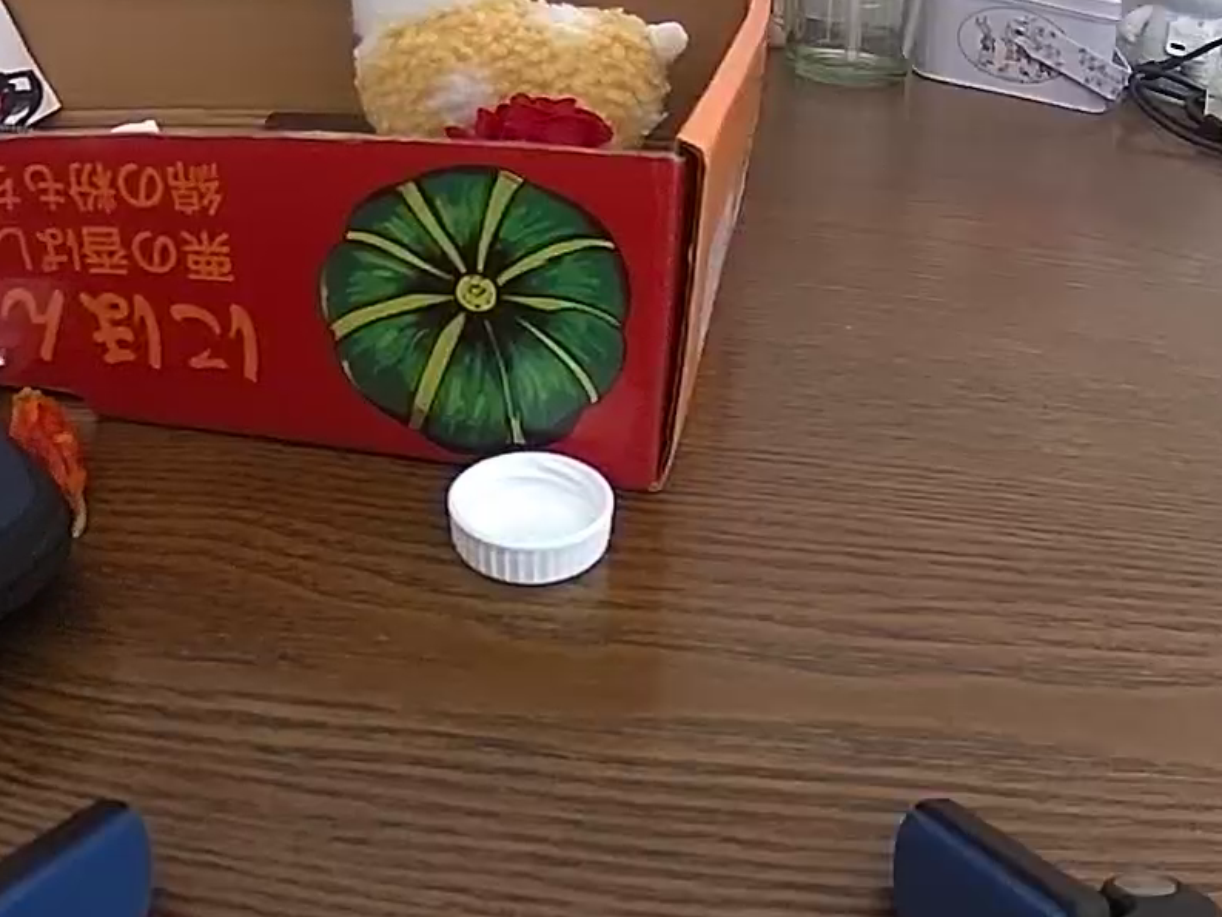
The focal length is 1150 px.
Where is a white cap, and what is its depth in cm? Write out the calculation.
Position in the image: (533, 518)
Opposite edges: (447, 519), (614, 519)
Size in pixels = 614 - 447 = 167 px
True size ≈ 3.0 cm
Depth = focal length * true size / size in pixels = 1150 * 3.0 / 167 = 20.7 cm
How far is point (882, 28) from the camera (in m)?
0.491
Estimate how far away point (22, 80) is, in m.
0.344
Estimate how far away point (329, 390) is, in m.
0.232
